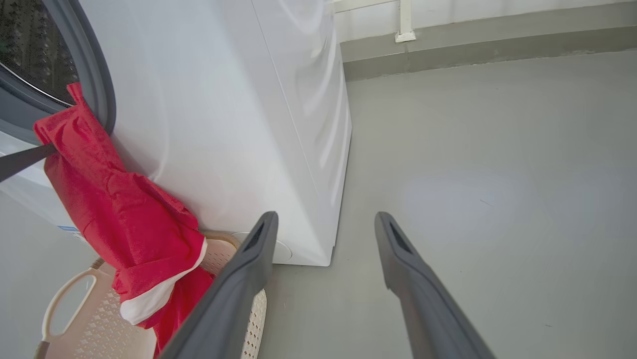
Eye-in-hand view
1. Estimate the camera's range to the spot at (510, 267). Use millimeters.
348 millimeters
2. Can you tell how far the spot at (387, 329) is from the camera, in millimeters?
328 millimeters
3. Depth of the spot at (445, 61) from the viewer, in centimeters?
77 centimeters
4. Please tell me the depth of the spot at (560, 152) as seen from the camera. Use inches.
18 inches
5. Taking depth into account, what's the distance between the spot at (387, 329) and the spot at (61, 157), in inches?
18 inches
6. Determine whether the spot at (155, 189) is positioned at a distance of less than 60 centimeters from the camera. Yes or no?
Yes
